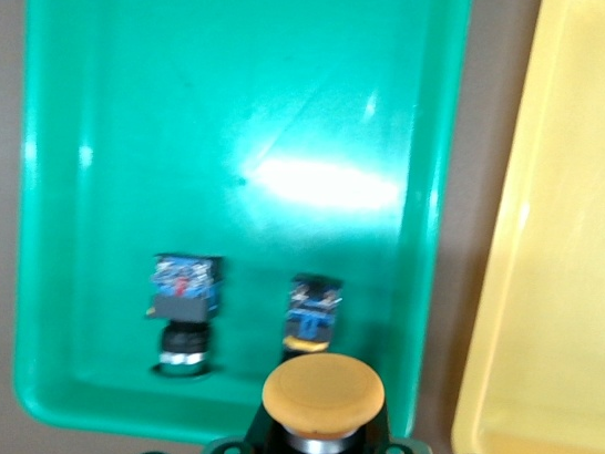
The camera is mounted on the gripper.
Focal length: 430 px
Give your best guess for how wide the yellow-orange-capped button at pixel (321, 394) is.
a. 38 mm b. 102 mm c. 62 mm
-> a.
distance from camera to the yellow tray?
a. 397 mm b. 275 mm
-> b.
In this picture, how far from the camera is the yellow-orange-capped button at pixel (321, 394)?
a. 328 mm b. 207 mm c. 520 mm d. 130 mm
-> d.
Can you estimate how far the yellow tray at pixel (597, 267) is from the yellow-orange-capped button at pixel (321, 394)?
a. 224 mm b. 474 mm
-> a.
